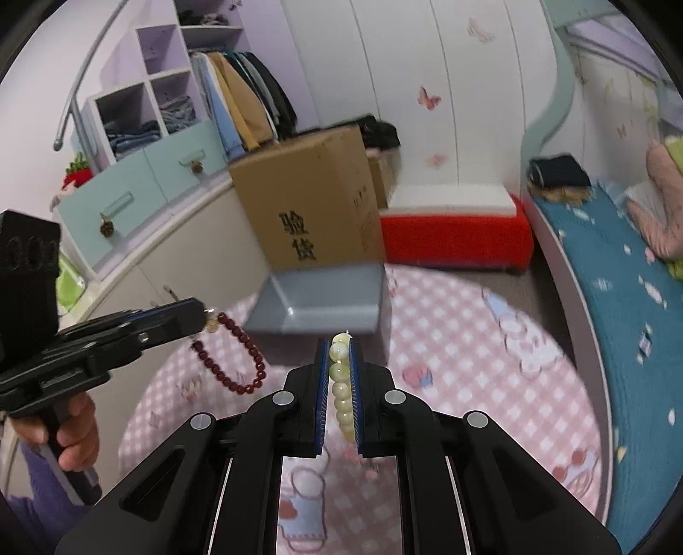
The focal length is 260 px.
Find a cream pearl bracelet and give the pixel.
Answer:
(341, 384)

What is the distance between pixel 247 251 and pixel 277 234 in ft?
0.513

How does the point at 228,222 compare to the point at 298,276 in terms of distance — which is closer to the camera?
the point at 298,276

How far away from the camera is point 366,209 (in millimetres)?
1016

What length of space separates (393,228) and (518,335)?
106.4cm

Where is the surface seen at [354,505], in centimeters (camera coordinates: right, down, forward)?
(1.5, 18.4, 16.3)

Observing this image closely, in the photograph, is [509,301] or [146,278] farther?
[509,301]

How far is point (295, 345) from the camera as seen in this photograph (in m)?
0.258

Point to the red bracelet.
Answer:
(239, 363)

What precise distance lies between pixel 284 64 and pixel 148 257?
4.007 ft

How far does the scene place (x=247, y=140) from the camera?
0.959m

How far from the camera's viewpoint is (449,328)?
0.278m

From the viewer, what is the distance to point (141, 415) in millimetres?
273

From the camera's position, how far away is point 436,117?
1114mm

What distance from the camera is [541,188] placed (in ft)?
2.984

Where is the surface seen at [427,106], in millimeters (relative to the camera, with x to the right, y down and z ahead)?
(471, -925, 1091)

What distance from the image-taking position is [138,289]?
0.635 meters

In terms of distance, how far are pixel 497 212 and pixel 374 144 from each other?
26.22 inches

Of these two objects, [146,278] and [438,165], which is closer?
[146,278]
